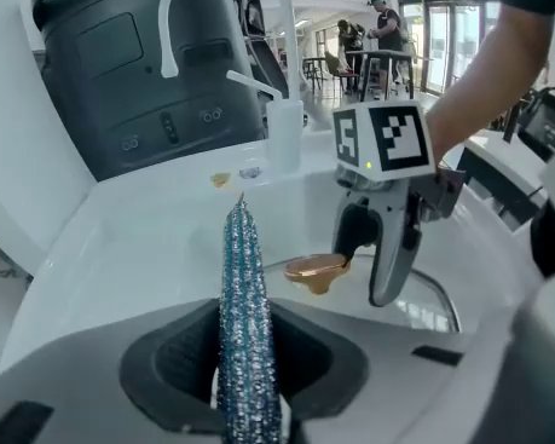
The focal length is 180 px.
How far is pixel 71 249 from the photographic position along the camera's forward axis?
0.628 feet

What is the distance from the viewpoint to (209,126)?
42.9 cm

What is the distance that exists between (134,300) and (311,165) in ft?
1.165

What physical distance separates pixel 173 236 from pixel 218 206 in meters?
0.101

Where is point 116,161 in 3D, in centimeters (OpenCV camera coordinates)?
(-43.3, -16.2, 35.2)

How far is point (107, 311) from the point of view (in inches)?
6.63

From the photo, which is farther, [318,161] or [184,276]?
[318,161]

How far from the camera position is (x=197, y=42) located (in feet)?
0.923

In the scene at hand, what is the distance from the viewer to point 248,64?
41.8 cm

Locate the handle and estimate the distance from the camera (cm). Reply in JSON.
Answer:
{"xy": [316, 272], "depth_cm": 19.4}

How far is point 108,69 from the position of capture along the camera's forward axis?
20.9cm

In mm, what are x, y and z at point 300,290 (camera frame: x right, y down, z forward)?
(44, 126, 329)

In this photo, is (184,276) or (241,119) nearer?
(184,276)

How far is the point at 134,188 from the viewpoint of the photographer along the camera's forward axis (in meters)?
0.285

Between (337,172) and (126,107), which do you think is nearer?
(337,172)

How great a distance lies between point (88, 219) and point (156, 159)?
250mm

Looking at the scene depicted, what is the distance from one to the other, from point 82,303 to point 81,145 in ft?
1.396

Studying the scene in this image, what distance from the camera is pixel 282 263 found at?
14.61 inches
